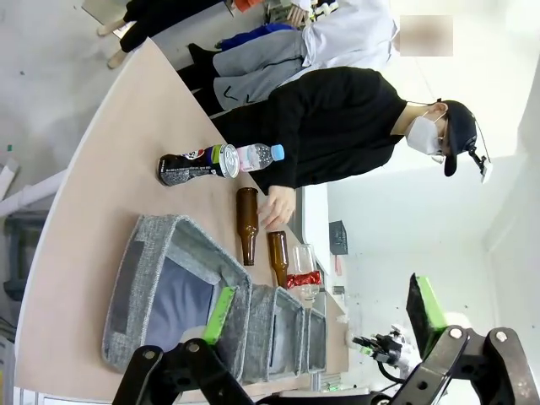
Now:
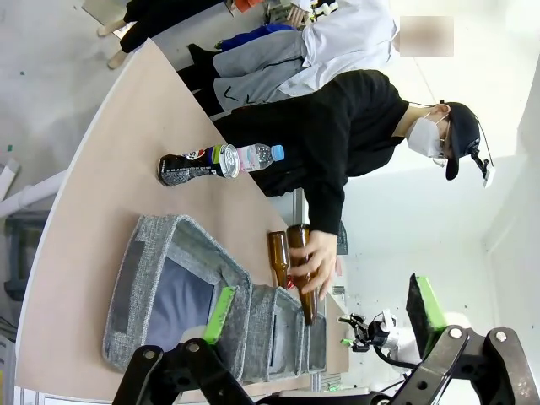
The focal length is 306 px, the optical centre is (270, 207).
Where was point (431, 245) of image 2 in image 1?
[431, 245]
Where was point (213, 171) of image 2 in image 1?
[213, 171]
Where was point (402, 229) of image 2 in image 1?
[402, 229]
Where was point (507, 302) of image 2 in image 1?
[507, 302]
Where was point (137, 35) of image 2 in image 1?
[136, 34]
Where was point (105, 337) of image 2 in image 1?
[104, 338]
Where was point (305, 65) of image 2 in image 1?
[304, 64]
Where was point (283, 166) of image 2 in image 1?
[282, 166]
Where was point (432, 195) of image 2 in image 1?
[432, 195]
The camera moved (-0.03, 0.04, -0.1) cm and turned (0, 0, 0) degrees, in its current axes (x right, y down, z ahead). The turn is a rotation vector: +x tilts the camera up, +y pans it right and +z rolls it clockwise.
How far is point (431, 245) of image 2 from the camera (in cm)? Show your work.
Match in image 1: (431, 245)
Lens distortion: too large to triangulate
Estimated depth ≈ 340.8 cm
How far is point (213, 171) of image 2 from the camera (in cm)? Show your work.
Match in image 1: (213, 171)
Lens distortion: small
With the camera's turn undone = (213, 171) rotated by (0, 0, 0) degrees = (213, 171)
Disparity in x = 213 - 213 = 0 px, too small to triangulate
Estimated depth ≈ 47.0 cm
